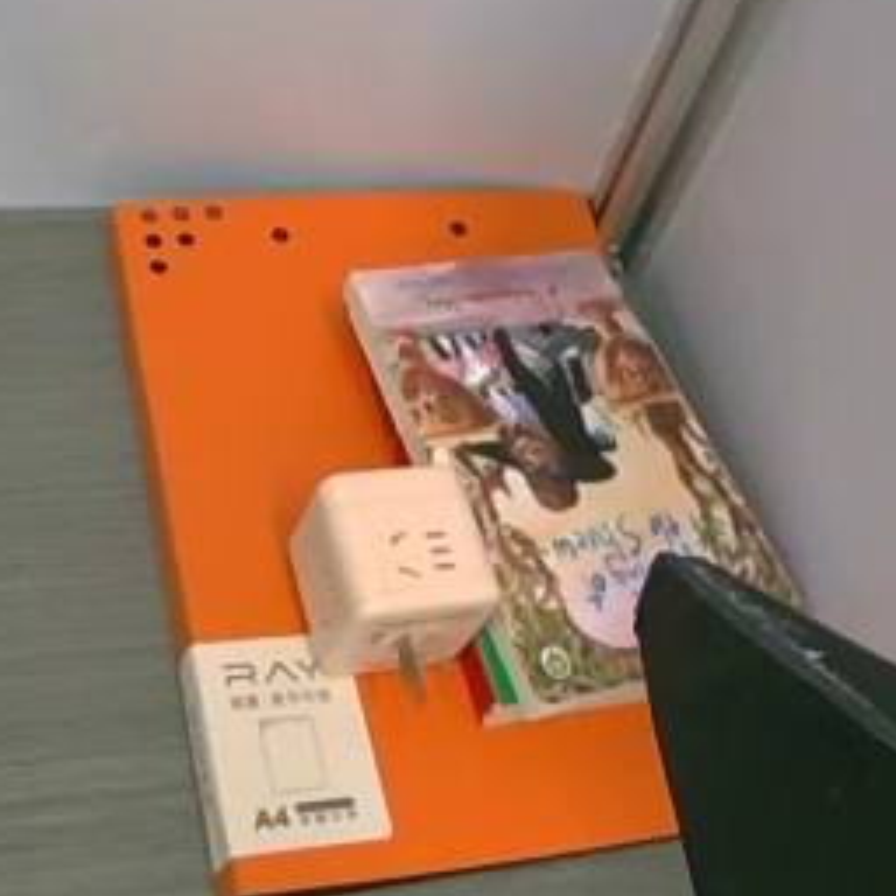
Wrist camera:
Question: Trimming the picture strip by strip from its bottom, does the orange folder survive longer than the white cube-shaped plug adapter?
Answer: Yes

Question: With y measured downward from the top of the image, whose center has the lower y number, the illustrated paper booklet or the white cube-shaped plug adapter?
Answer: The illustrated paper booklet

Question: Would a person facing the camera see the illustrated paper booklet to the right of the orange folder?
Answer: No

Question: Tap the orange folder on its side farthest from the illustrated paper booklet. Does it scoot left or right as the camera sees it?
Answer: Right

